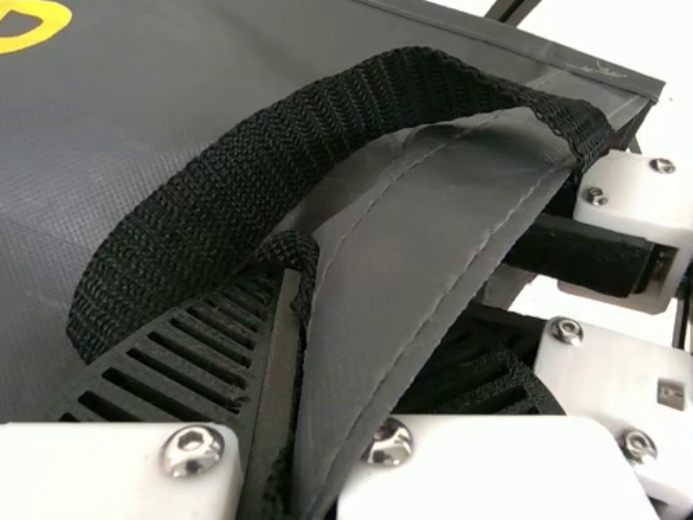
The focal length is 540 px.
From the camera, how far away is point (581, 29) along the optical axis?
0.47 m

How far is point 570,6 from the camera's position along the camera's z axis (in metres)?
0.44

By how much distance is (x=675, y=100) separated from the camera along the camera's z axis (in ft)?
1.91

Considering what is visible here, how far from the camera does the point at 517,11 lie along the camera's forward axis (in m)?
0.44

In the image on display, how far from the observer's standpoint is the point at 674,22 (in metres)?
0.48

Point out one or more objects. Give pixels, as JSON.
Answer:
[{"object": "strap", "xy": [315, 116]}]

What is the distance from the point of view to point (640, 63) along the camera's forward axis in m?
0.54
